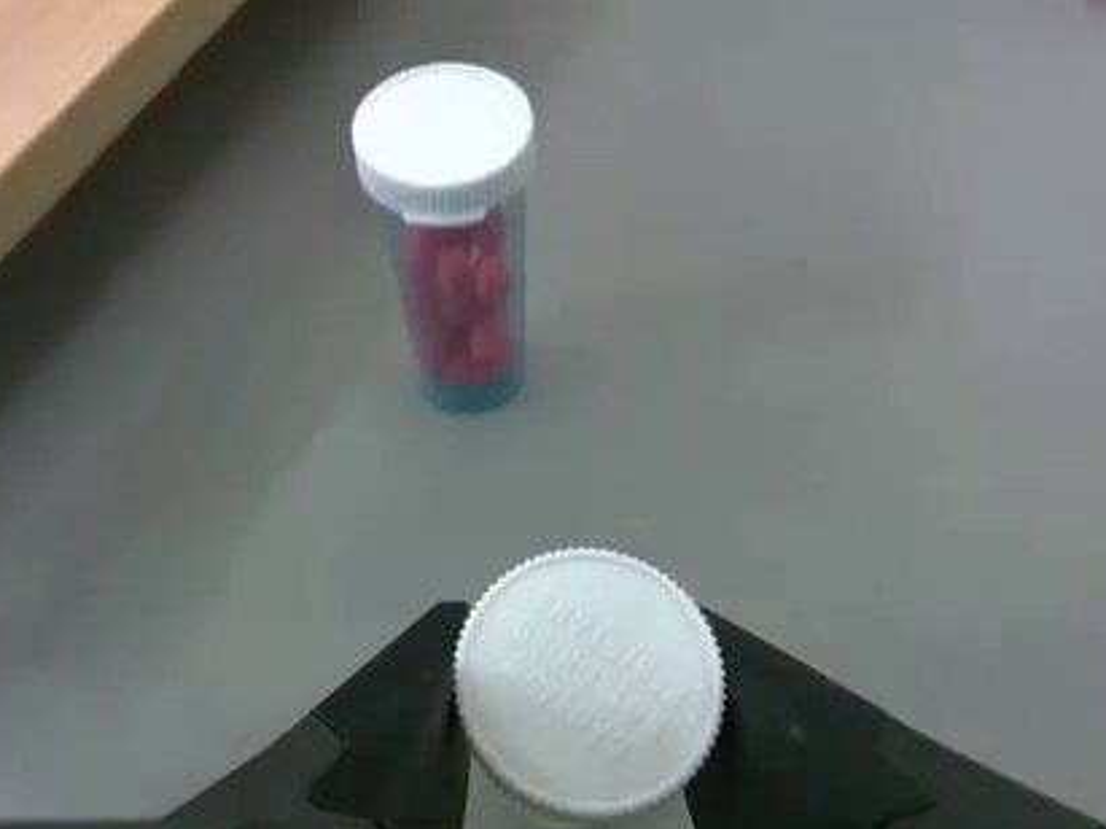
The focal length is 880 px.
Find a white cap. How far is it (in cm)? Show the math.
Pixel: (590, 682)
Opposite edges: (546, 556), (631, 811)
Size in pixels = √((631 − 546)² + (811 − 556)²) = 269 px
Physical size ≈ 2.9 cm
Depth = focal length × physical size ÷ size in pixels = 880 × 2.9 ÷ 269 = 9.5 cm
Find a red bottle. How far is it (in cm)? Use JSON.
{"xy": [445, 224], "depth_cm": 13.4}
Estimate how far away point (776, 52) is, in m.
0.22
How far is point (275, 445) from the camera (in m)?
0.18
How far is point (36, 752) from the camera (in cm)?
15.0
